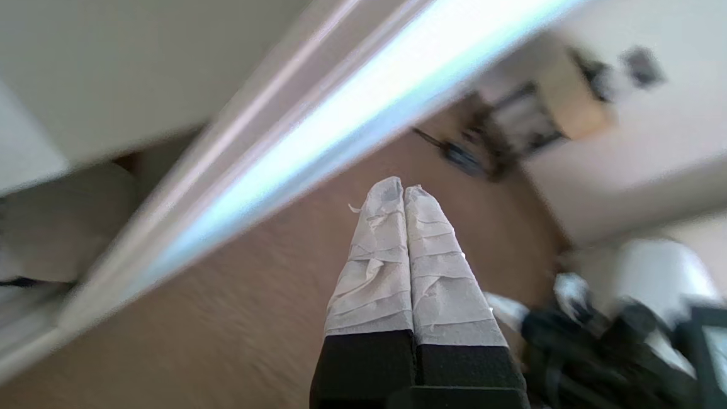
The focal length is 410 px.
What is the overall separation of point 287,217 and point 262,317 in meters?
0.314

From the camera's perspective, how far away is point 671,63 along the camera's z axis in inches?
78.34

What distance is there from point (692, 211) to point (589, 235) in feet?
1.721

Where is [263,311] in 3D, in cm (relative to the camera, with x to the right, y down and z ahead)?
(-26.1, 27.7, 105.8)

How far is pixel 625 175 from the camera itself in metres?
2.303

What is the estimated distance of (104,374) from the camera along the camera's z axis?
2.561 feet

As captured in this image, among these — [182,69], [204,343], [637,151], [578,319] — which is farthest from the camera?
[637,151]

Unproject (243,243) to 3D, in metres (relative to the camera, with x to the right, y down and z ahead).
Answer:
(-0.322, 0.104, 1.100)

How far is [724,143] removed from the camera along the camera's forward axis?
2.023 metres

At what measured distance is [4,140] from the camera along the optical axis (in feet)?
1.072

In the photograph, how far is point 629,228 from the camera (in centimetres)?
240.8

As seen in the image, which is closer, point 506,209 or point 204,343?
point 204,343

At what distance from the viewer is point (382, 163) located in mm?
1685

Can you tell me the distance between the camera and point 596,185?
2.407 m

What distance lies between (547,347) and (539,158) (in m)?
2.130

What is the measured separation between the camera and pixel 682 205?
222.4 cm

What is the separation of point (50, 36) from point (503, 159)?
2.368 meters

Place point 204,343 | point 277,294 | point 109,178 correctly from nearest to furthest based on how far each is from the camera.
point 109,178
point 204,343
point 277,294

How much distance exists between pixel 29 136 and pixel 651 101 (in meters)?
2.518

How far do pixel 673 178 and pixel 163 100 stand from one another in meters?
2.561

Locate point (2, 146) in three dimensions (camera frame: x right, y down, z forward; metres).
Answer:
(-0.288, -0.046, 0.323)

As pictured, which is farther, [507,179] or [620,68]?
[507,179]

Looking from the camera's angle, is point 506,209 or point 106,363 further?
point 506,209
